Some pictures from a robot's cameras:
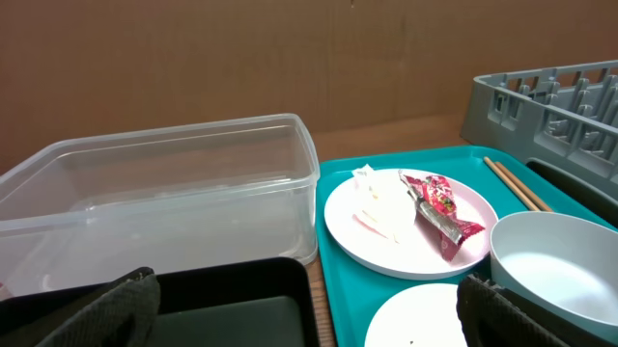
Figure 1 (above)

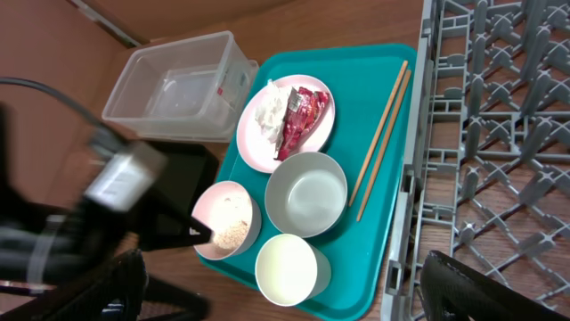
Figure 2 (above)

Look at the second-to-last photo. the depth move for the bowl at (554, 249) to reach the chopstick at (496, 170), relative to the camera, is farther
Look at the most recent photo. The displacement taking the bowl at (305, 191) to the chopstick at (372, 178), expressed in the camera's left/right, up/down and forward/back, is 8.8 centimetres to the right, 2.1 centimetres up and 4.0 centimetres back.
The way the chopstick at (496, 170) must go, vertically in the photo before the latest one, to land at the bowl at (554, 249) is down.
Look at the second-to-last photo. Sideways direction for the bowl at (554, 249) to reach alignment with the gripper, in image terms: left.
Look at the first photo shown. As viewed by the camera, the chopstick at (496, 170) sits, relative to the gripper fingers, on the right.
